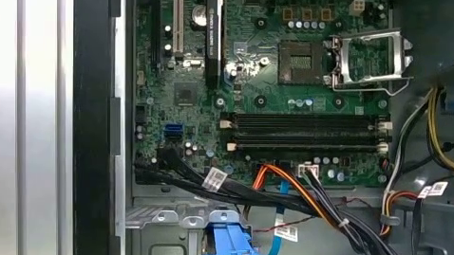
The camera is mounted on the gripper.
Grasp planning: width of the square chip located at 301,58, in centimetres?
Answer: ~4.1 centimetres
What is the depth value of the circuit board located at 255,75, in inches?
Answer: ~14.1 inches
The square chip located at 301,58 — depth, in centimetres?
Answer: ~35.9 centimetres
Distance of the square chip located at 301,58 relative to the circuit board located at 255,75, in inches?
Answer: ~1.9 inches
